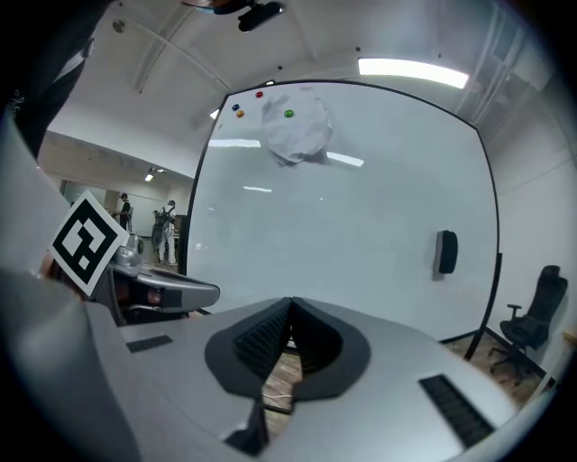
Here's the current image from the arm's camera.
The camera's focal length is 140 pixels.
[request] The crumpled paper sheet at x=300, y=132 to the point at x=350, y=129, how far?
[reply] Best guess: 14.9 cm.
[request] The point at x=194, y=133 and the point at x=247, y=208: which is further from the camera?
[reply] The point at x=194, y=133 is deeper.
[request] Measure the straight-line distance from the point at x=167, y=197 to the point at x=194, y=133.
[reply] Roughly 235.6 cm in a straight line.
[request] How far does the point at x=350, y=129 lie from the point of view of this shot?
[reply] That's 33.1 cm.
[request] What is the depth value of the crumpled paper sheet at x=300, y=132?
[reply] It's about 34.5 cm away.
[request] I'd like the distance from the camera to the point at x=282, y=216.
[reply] 35.3 cm, roughly.
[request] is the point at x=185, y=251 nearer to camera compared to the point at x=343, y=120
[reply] no
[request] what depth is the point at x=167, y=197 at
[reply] Estimated at 338.6 cm.
